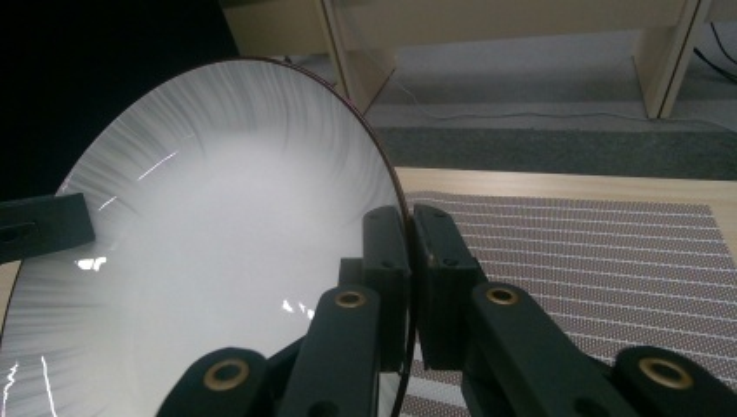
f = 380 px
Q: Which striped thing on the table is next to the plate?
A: placemat
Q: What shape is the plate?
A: round
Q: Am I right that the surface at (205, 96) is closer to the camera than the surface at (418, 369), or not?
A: Yes.
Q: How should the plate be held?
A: Gently but firmly by its rim
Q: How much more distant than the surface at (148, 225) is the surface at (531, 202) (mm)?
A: 150
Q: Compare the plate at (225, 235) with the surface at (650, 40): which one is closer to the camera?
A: plate at (225, 235)
